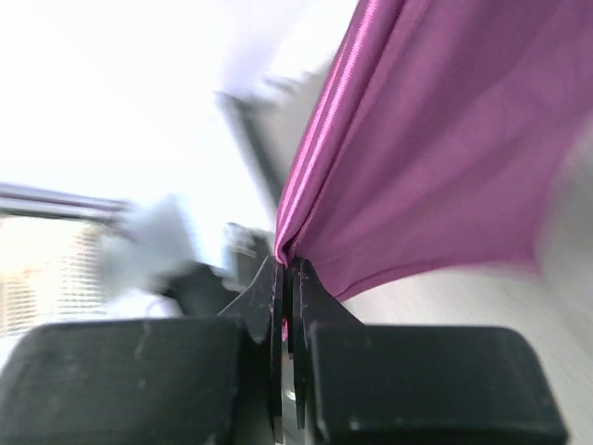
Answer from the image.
depth of point 36,393 - 30mm
depth to point 15,213 - 549mm
Euclidean point 563,399–point 487,217 - 142mm
depth at point 265,120 - 460mm
point 487,217 vs point 48,52 farther - Point 48,52
point 273,111 distance from viewpoint - 452mm
depth at point 563,399 - 252mm
